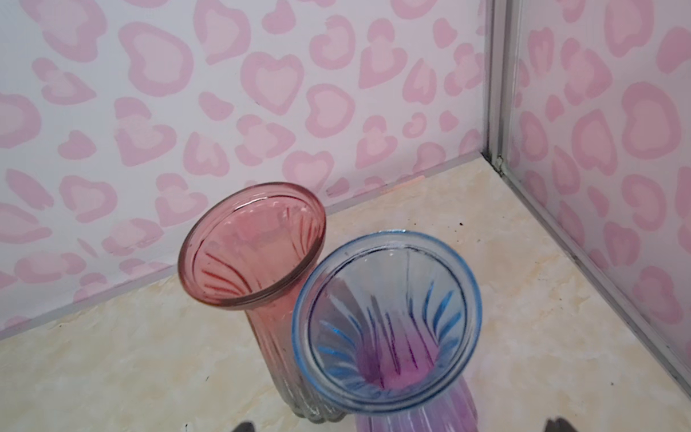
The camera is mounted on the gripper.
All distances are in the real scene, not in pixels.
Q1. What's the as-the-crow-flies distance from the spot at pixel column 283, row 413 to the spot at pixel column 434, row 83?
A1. 43.1 cm.

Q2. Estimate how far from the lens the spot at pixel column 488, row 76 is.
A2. 53.1 cm.

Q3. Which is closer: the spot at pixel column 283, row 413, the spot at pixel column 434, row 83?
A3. The spot at pixel column 283, row 413.

